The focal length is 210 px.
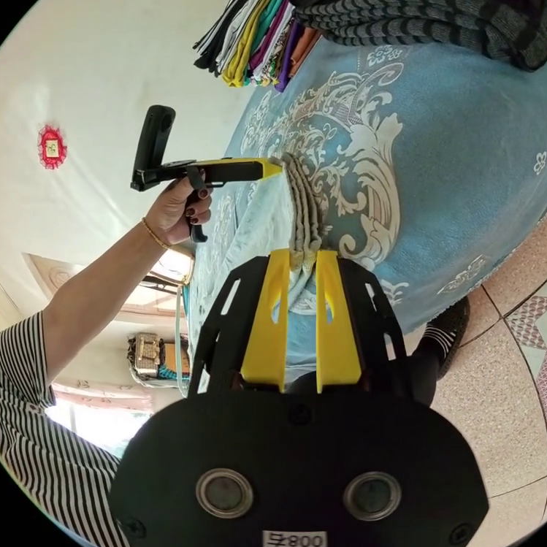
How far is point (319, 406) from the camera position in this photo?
4.9 centimetres

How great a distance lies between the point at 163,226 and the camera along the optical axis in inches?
10.26

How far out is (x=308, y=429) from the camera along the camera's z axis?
4.4 centimetres

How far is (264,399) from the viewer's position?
0.05m

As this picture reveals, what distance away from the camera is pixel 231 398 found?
2.06 inches

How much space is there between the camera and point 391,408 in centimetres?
4.3

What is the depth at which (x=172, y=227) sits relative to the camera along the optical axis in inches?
10.65
